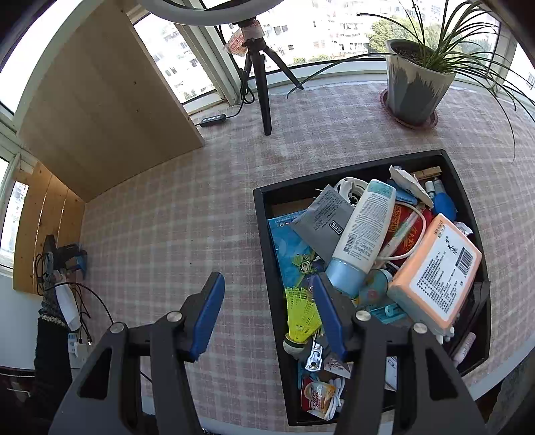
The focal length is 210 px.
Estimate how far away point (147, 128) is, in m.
0.352
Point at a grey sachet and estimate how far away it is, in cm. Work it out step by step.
Position in the image: (324, 217)
Endpoints: (307, 244), (348, 202)
Apparent size = √((348 − 307)² + (244 − 202)²) = 59 px
Physical size ≈ 7.3 cm
Distance = focal length × physical size ÷ apparent size = 210 × 7.3 ÷ 59 = 26.0 cm
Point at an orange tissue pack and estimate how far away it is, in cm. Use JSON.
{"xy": [437, 271], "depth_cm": 15.3}
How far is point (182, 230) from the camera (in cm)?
36.7
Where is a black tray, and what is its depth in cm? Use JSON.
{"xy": [263, 213], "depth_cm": 27.8}
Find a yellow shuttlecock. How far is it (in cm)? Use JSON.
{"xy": [300, 314], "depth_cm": 21.0}
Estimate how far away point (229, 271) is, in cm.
31.8
